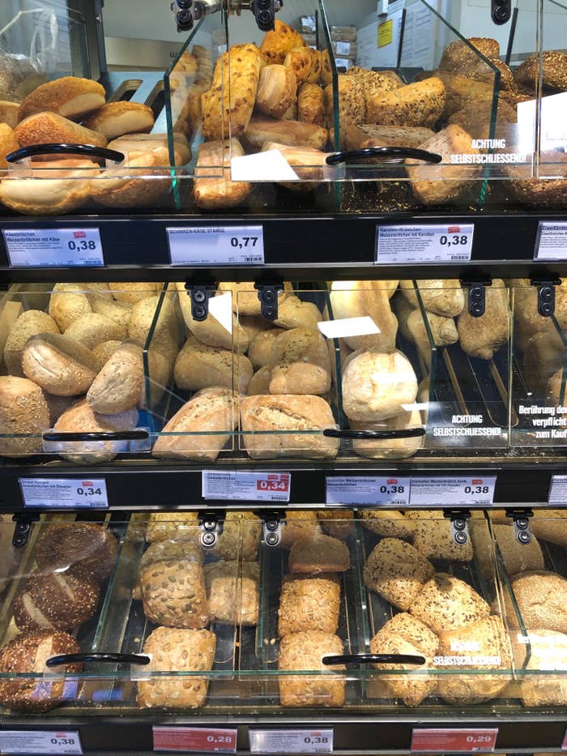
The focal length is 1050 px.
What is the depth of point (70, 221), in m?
1.022
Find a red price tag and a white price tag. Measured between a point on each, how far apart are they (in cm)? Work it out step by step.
Red price tag: at (454, 740), depth ≈ 119.9 cm
White price tag: at (216, 245), depth ≈ 102.8 cm
Gap in the image plane ≈ 60.2 cm
Depth gap = 119.9 - 102.8 = 17.1 cm
Distance = √(gap in the image plane² + depth gap²) = √(60.2² + 17.1²) = 62.6 cm
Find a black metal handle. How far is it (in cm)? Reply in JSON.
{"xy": [65, 151], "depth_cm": 98.2}
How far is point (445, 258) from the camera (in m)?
1.040
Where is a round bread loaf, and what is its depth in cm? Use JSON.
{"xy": [55, 601], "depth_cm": 123.7}
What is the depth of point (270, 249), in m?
1.029
